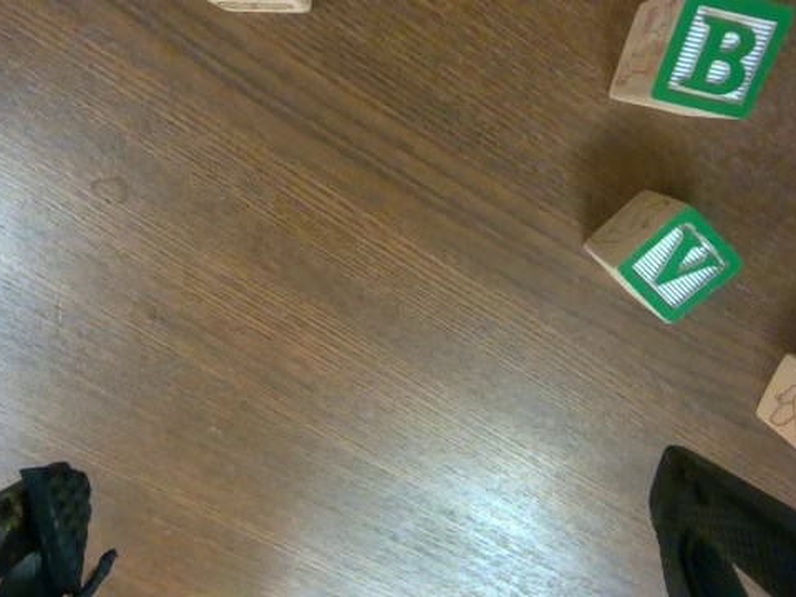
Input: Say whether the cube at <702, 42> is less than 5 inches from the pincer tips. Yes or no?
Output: no
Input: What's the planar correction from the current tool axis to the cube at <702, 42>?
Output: 3.9 inches right, 2.8 inches up
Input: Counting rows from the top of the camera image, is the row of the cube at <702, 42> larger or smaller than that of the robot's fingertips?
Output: smaller
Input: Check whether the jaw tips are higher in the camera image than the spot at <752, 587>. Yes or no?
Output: yes
